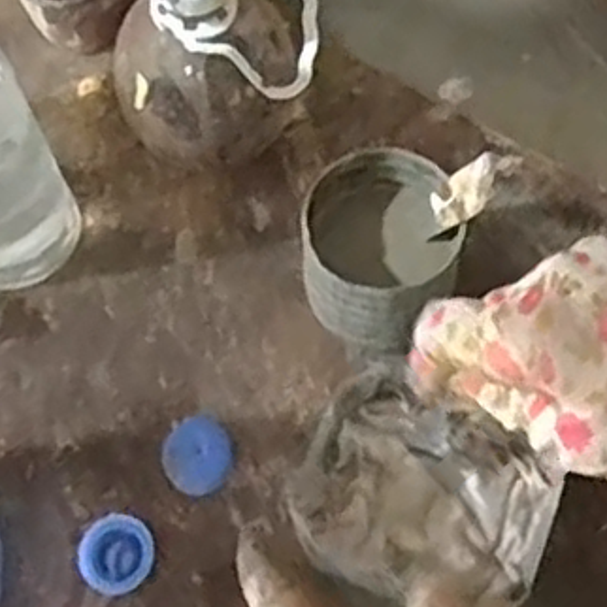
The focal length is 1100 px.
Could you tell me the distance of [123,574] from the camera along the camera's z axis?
1.602ft

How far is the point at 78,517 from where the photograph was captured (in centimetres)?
49.9

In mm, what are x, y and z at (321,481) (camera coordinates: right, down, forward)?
(8, 73, 463)

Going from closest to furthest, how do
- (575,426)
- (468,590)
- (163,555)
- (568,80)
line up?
1. (575,426)
2. (468,590)
3. (163,555)
4. (568,80)

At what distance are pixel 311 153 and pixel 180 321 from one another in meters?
0.115

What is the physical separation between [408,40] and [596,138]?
37.3 cm

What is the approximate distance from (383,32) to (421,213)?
52.87 inches

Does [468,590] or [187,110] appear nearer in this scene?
[468,590]

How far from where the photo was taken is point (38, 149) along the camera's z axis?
1.600 ft

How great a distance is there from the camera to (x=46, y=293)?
0.546 m

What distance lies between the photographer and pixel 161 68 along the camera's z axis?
19.92 inches

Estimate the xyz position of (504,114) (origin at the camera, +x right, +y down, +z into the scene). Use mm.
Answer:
(298, -281, 1596)

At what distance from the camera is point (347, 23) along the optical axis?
71.33 inches

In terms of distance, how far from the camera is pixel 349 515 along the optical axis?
452 millimetres

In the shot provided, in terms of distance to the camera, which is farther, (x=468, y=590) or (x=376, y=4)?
(x=376, y=4)

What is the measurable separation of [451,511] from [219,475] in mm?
109

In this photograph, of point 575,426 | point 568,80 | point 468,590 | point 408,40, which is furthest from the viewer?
point 408,40

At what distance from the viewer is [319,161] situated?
57.3 centimetres

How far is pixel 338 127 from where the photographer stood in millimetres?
578

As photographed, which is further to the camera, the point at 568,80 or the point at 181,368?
the point at 568,80

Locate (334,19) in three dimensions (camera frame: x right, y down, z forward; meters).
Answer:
(0.053, -0.490, 1.856)

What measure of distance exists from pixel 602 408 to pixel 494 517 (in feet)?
0.448

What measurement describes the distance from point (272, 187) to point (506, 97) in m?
1.103
